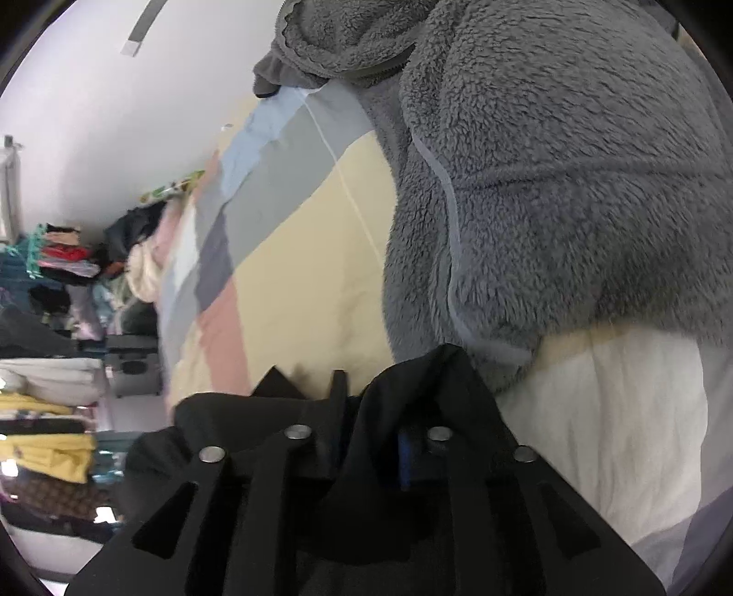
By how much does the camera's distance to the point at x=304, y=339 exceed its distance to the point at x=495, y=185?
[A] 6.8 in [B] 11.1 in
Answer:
A
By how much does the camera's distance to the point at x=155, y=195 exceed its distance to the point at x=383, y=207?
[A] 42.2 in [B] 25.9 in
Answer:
A
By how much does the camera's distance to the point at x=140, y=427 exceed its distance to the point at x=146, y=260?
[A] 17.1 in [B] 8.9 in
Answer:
B
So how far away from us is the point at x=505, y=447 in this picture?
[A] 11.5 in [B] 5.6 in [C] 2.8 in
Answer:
C
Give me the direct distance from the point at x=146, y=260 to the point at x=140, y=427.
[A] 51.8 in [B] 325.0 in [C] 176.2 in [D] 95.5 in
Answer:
A
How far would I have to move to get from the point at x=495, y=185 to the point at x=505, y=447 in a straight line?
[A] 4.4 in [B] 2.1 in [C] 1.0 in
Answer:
A
